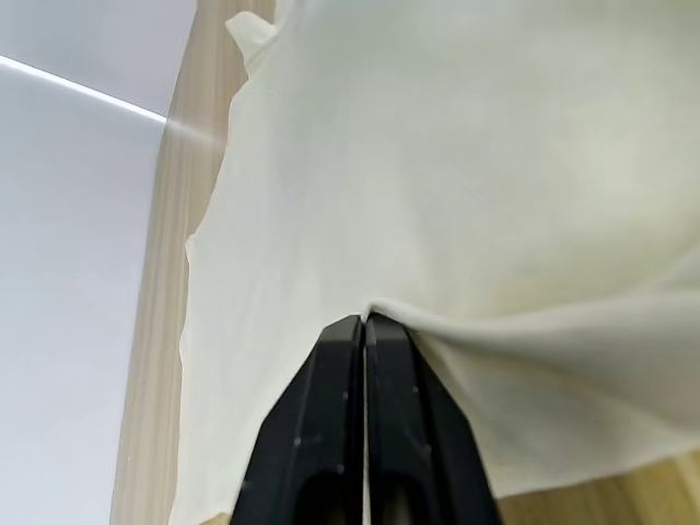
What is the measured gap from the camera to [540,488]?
2.90 inches

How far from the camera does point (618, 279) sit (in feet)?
0.240

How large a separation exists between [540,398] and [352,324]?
0.044m

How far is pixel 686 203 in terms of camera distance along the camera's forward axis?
70mm

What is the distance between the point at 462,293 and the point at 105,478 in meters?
0.677

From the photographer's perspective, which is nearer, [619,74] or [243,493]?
[243,493]

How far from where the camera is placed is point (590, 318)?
0.232ft

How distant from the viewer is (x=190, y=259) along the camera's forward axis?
357mm

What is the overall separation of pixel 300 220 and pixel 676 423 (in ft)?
0.525

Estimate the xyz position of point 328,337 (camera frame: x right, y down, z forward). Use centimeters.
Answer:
(-0.6, 1.2, 7.7)

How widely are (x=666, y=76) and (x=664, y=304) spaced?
5.3 cm

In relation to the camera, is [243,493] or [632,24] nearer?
[243,493]

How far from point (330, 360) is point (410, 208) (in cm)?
6.1

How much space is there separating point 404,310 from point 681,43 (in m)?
0.089

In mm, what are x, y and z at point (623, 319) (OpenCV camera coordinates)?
(56, 7, 69)

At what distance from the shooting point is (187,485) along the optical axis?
10.42 inches

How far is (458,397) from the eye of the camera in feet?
0.264

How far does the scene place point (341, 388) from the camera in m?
0.065

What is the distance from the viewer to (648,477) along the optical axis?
67 millimetres

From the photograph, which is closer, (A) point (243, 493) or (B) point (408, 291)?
(A) point (243, 493)

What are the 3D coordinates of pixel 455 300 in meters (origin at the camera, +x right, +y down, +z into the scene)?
(0.027, 0.004, 0.090)
